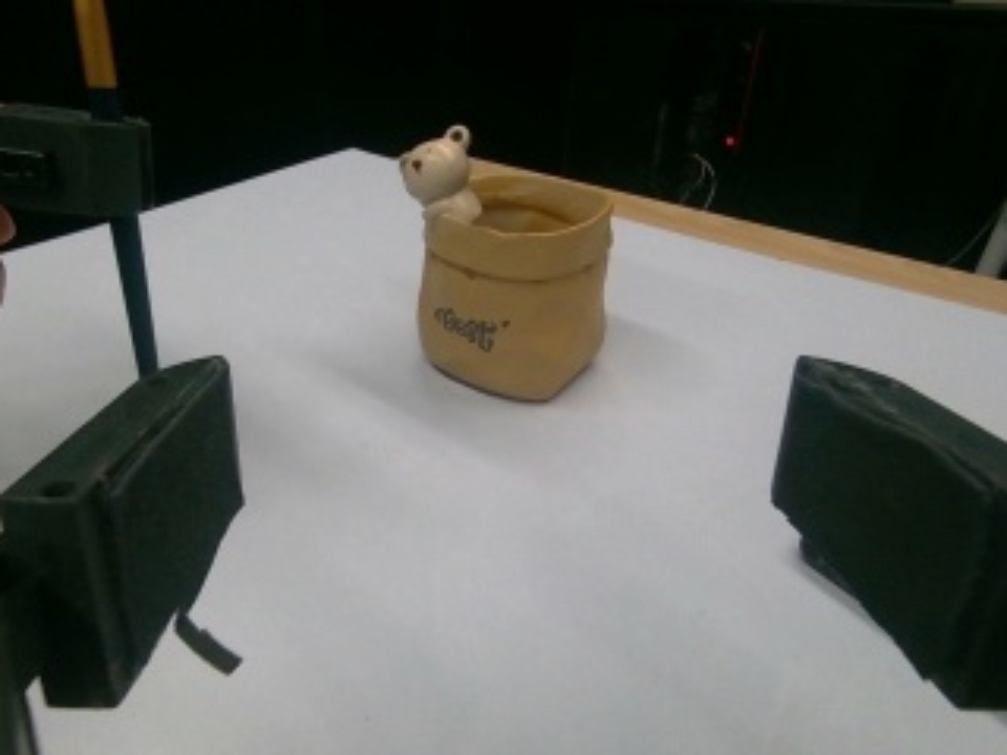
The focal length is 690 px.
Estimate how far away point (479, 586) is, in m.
0.215
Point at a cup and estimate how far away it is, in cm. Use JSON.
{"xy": [511, 290], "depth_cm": 26.6}
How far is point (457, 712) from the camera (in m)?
0.180
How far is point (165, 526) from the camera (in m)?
0.077
